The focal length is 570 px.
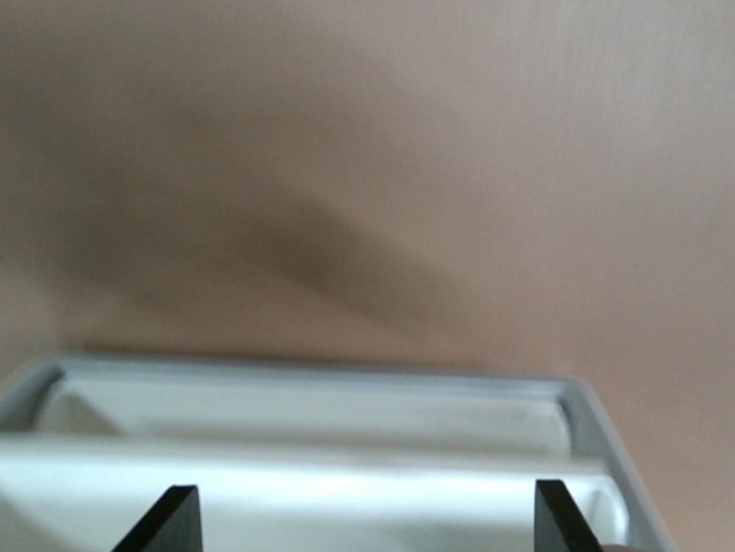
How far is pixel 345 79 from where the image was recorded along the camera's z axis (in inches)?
9.52

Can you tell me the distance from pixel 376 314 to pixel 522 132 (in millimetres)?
112

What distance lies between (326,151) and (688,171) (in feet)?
0.53

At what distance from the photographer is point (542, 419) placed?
0.873 feet

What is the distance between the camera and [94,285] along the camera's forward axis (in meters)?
0.29

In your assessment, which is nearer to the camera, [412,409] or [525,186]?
[525,186]

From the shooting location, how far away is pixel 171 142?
10.20 inches

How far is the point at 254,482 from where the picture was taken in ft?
0.71

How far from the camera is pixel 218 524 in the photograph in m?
0.23

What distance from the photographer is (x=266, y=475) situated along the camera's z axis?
214mm

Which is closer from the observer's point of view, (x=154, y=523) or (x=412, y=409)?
(x=154, y=523)

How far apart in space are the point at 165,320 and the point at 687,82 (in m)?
0.27

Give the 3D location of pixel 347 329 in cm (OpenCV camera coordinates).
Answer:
(-1.0, 2.7, 29.2)

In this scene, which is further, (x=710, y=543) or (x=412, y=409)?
(x=710, y=543)

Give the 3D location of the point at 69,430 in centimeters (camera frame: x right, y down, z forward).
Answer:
(-14.1, 7.4, 27.7)

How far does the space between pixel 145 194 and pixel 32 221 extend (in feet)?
0.19

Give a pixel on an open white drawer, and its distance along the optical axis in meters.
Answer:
[301, 459], 0.214 meters

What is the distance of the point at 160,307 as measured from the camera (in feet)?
0.97
